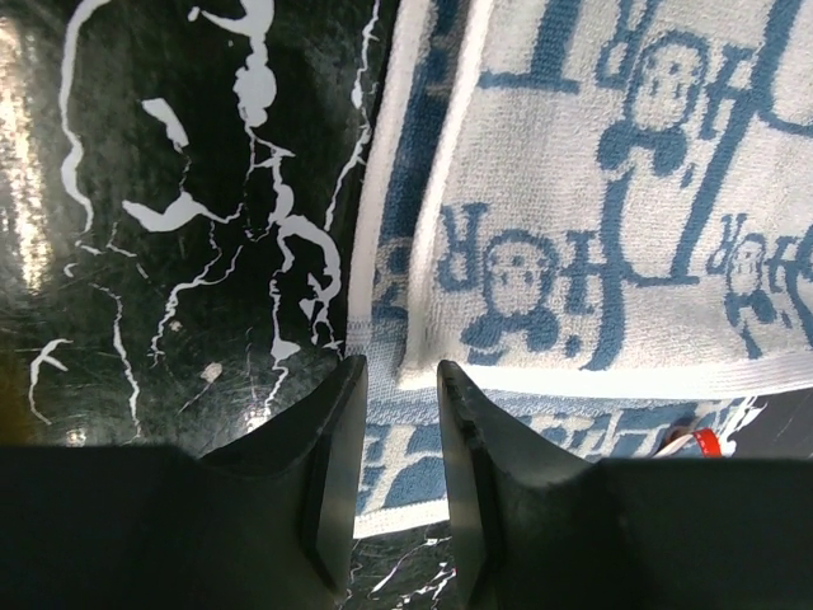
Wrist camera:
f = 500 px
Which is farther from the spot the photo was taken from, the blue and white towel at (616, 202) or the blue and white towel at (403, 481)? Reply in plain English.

That would be the blue and white towel at (403, 481).

